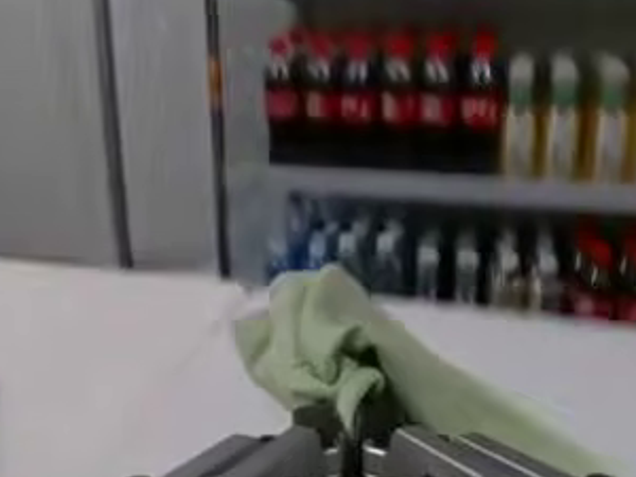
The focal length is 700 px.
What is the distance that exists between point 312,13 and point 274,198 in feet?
1.352

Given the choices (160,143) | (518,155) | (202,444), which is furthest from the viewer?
(160,143)

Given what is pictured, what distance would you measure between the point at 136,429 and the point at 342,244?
921mm

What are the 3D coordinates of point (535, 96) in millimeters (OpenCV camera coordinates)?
(370, -242, 1202)

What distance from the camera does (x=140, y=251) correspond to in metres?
2.184

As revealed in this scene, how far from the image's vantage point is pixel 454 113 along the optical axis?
4.009ft

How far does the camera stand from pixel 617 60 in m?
1.195

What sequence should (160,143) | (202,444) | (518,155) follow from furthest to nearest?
1. (160,143)
2. (518,155)
3. (202,444)

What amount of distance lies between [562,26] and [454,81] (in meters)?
0.349

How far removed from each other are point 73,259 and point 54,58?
0.639 m

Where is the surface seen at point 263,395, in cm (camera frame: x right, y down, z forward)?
(-3.6, 10.3, 45.7)

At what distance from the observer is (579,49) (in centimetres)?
140.0

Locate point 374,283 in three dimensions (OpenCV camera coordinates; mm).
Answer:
(106, 85, 1336)

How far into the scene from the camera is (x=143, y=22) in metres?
1.960

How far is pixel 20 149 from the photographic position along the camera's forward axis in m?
2.193

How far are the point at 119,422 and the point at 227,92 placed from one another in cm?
97.0

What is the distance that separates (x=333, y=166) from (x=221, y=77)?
0.256 metres

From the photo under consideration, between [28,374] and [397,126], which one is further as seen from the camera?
[397,126]

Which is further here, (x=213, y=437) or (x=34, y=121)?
(x=34, y=121)

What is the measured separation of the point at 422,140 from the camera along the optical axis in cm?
125.8

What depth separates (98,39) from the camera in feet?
6.536

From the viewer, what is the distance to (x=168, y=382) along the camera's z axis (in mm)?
471

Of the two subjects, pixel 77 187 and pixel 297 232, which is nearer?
pixel 297 232
